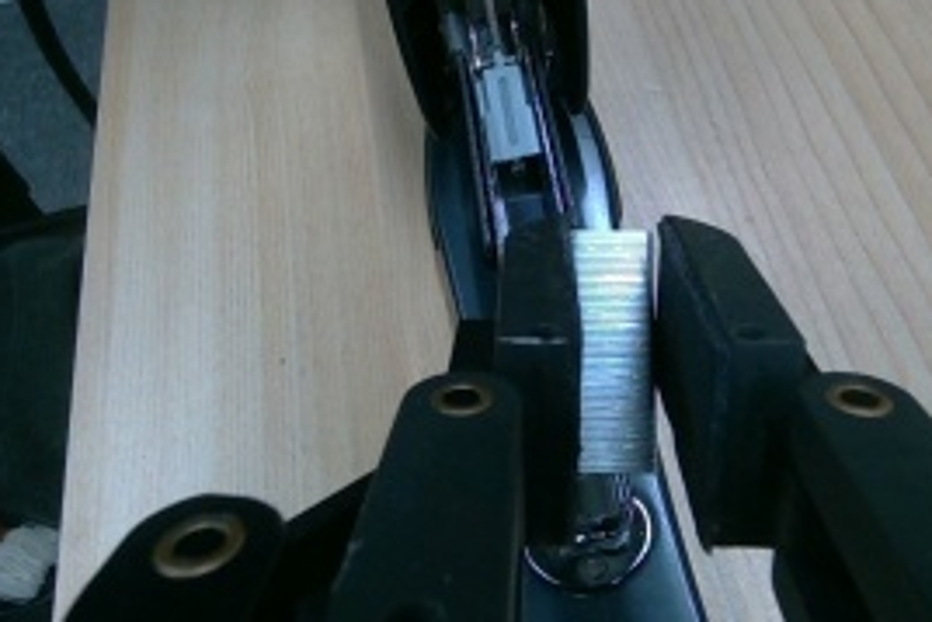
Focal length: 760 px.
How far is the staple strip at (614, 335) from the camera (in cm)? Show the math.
Actual span ≈ 3.2 cm
Endpoints: (611, 230), (618, 469)
Span in pixels = sqrt((618 - 611)^2 + (469 - 230)^2) = 239 px
Distance from the camera = focal length * actual span / span in pixels = 760 * 3.2 / 239 = 10.2 cm
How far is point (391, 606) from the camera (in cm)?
4.8
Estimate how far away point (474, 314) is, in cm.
18.9
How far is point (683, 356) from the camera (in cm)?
8.7
